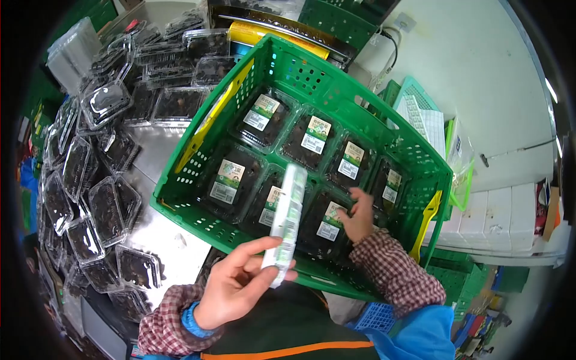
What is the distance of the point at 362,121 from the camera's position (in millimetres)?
454

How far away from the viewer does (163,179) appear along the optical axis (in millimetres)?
226

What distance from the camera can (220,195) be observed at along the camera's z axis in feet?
1.273

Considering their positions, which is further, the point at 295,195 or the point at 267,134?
the point at 267,134

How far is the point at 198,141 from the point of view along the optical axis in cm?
30.3

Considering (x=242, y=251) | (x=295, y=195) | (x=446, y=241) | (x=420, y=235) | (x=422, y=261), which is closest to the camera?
(x=242, y=251)

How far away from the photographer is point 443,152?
53.9 centimetres

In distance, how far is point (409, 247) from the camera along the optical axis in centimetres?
43.2

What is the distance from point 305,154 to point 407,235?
0.393 meters

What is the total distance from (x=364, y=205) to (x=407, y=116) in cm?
47.6

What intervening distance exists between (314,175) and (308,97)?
211mm

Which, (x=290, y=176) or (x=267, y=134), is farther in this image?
(x=267, y=134)

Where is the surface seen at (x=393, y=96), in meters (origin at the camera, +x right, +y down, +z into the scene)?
(0.426, -0.353, 0.657)

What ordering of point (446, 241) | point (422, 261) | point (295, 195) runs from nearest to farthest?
point (295, 195)
point (422, 261)
point (446, 241)

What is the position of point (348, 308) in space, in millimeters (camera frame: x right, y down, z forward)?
(465, 1126, 1252)

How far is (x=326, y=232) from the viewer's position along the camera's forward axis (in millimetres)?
441

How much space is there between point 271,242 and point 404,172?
53.9 centimetres

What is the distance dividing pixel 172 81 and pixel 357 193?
60.4 cm

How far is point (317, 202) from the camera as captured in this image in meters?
0.463

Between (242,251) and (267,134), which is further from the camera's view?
(267,134)

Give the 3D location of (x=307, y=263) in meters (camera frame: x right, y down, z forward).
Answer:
(0.033, 0.221, 0.439)

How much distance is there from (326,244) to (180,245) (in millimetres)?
415

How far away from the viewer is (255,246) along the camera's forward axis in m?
0.180
